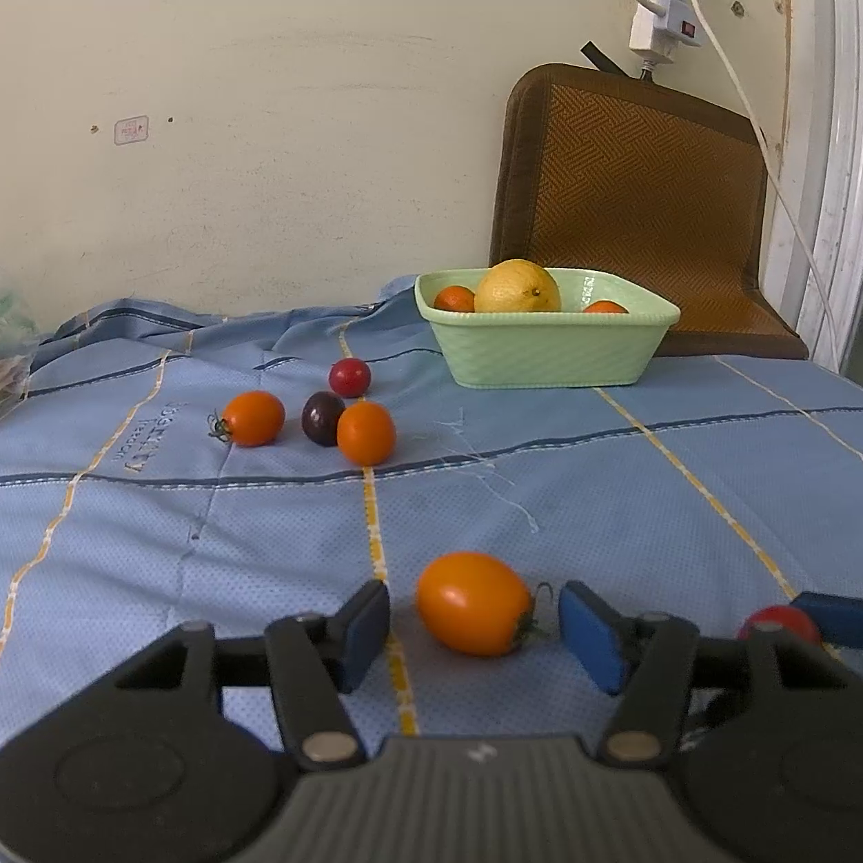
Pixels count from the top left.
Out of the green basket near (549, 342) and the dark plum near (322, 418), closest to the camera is the dark plum.
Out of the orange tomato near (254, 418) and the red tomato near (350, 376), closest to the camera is the orange tomato.
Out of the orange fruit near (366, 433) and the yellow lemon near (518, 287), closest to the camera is the orange fruit.
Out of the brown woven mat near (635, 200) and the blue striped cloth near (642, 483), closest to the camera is the blue striped cloth.
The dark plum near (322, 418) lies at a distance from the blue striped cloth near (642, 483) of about 15.8 centimeters.
